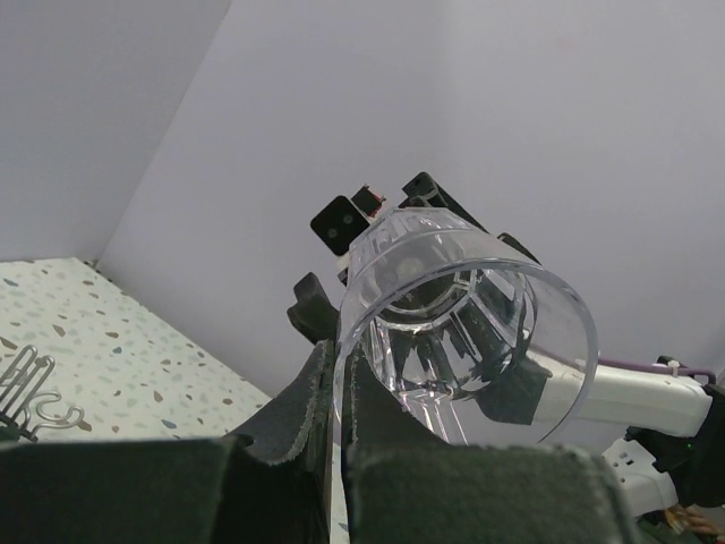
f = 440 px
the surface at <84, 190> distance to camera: 732 mm
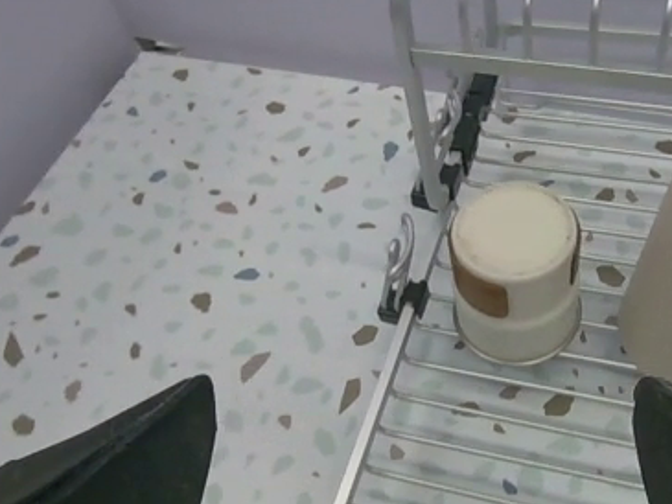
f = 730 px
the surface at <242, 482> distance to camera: 458 mm
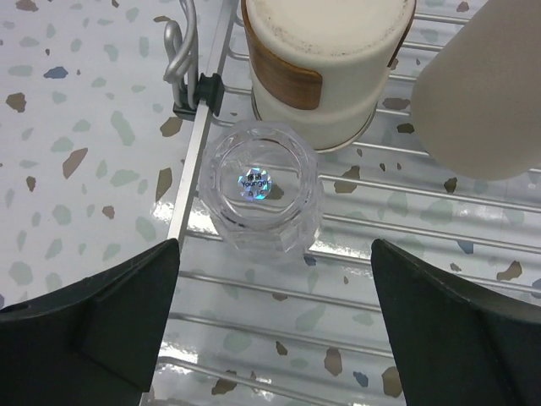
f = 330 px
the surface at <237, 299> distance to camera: 231 mm
